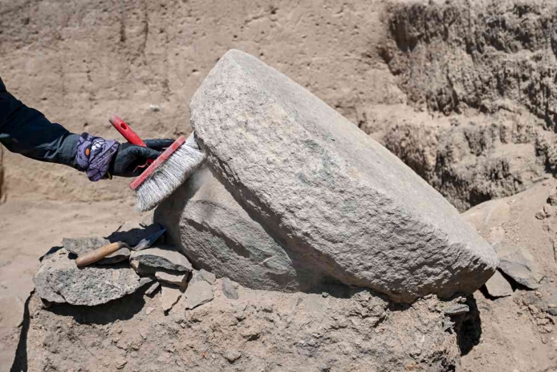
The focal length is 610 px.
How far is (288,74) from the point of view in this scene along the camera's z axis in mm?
3934

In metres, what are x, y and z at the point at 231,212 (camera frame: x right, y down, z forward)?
(-0.18, 0.10, 2.36)

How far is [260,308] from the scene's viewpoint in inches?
97.0

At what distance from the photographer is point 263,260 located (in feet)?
7.90

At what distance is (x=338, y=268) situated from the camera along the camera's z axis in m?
2.26

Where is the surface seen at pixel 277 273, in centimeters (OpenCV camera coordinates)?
(0, 35, 243)

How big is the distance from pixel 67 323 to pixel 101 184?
1.49m

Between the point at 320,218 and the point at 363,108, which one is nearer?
the point at 320,218

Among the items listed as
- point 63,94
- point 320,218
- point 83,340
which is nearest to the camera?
point 320,218

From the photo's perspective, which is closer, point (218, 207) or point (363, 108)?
point (218, 207)

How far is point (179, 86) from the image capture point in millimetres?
3891

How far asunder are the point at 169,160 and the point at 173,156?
2cm

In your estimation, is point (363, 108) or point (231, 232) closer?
point (231, 232)

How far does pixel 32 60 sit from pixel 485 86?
2.68m

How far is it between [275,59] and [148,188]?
5.81ft

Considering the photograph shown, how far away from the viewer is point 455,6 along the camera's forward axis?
3326 mm

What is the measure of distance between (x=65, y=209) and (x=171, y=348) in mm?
1714

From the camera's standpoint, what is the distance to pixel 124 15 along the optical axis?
3.77 metres

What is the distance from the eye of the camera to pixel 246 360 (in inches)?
97.2

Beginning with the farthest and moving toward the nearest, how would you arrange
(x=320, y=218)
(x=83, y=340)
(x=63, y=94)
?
1. (x=63, y=94)
2. (x=83, y=340)
3. (x=320, y=218)

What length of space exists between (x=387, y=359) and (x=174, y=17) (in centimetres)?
250

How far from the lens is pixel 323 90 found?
396 cm

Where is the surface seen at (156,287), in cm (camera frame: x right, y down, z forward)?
(-52, 43, 258)
